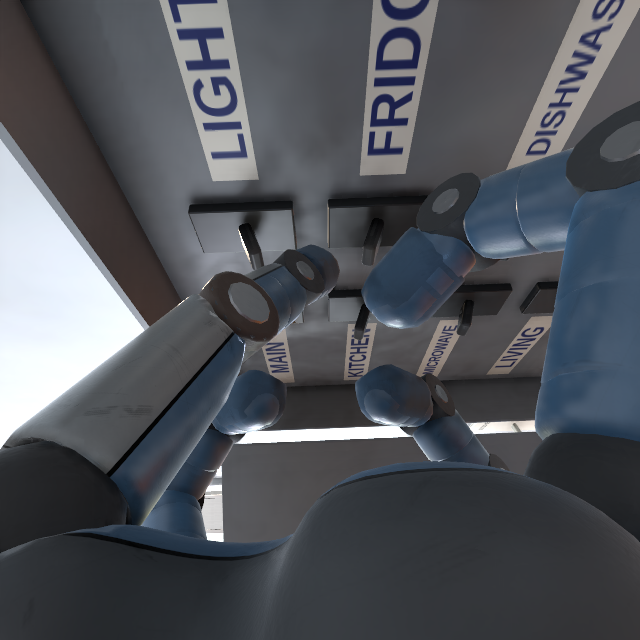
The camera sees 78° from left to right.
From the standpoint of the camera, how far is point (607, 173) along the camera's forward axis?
71 mm

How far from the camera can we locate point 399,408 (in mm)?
140

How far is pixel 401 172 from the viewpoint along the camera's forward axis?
17.2 centimetres

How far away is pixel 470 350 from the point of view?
31.6 cm

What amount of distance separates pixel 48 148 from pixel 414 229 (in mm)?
119

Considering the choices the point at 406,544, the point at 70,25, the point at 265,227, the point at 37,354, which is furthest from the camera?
the point at 37,354

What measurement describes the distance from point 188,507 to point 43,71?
155 millimetres

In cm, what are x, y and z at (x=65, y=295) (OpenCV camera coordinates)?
(-18.4, -1.8, 28.6)

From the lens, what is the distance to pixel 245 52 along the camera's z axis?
5.16 inches

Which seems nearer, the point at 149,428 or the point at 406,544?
the point at 406,544

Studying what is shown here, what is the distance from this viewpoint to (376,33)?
12.7 centimetres

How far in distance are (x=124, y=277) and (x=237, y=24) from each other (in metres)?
0.108

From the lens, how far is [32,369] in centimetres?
38.2

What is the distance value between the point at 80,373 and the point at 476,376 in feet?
1.250

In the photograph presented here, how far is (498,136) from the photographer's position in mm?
160

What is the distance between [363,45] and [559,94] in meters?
0.076

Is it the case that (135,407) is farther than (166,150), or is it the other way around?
(166,150)

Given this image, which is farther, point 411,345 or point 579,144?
point 411,345

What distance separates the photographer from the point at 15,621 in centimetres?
3.6

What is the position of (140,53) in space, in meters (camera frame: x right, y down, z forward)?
(-0.059, -0.088, 0.130)

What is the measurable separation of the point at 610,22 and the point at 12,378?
508mm

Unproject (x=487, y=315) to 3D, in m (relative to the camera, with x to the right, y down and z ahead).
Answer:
(0.111, -0.003, 0.262)

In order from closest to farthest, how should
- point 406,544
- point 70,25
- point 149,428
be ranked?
point 406,544 → point 149,428 → point 70,25
